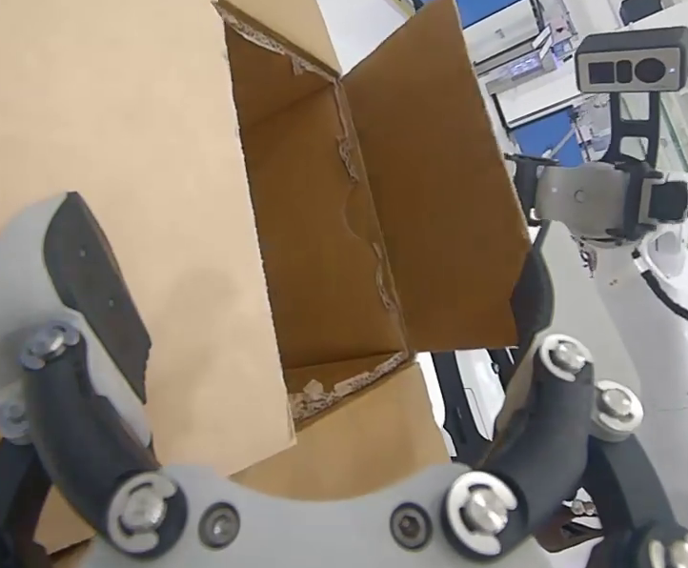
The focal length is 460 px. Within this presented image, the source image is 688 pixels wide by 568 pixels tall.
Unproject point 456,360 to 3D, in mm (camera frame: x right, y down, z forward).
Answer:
(433, 289, 1857)

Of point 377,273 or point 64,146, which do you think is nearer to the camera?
point 64,146

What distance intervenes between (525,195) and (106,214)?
0.276m

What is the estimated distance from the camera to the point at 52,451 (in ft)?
0.224

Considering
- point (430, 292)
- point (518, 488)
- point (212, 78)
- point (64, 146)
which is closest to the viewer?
point (518, 488)

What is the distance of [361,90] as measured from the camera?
0.348m

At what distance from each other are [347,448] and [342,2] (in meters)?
2.973

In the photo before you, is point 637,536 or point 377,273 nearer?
point 637,536

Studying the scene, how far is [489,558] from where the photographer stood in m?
0.061

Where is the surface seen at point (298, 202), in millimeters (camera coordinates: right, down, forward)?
(-38, -69, 382)

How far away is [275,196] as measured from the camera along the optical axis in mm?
394

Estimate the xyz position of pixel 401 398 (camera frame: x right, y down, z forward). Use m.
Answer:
(0.037, 0.074, 0.316)

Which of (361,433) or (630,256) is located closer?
(361,433)

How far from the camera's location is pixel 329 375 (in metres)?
0.297

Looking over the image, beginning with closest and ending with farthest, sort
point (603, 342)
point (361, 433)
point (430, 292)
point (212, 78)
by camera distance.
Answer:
point (603, 342), point (212, 78), point (361, 433), point (430, 292)

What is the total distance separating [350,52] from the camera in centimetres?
257.8

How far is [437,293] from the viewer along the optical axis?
334mm

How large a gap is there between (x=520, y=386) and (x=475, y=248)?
0.748 feet

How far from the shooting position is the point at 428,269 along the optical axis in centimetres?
33.5

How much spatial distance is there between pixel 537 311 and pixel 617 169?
242 millimetres

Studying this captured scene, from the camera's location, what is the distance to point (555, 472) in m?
0.072

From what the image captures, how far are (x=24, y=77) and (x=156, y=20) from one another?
0.075 metres

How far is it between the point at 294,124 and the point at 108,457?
345mm
